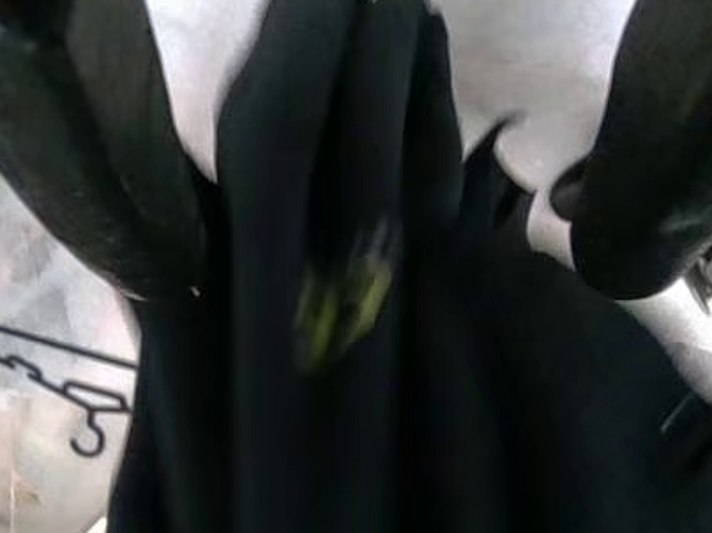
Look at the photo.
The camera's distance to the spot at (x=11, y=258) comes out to 902 mm.
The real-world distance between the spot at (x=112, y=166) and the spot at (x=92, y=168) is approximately 2 mm.
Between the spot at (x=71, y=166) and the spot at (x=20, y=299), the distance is 957 mm.
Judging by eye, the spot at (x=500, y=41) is 774 mm from the camera.
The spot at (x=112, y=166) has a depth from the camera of 66 mm.
